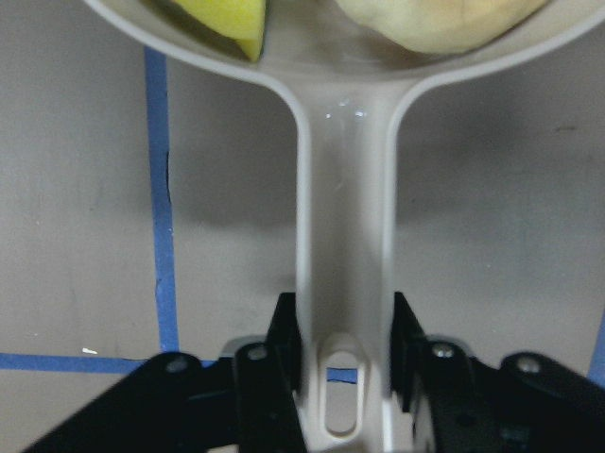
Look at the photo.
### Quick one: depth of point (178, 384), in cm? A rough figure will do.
Maybe 10 centimetres.

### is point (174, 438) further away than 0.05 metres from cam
Yes

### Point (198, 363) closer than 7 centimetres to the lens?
No

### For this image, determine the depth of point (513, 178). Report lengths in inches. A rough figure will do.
Close to 9 inches.

